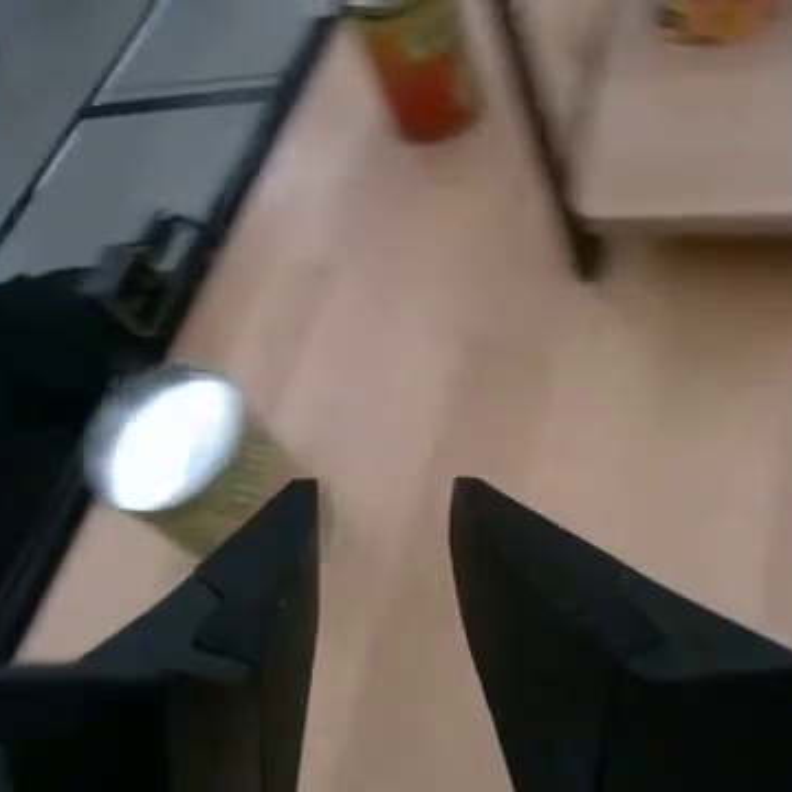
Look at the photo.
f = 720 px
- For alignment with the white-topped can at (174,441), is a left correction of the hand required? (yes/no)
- Yes.
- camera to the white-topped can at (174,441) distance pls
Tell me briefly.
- It's roughly 11.1in from the lens.
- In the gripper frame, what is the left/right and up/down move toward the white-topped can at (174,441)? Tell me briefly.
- Go 2.9in to the left and 2.4in down.
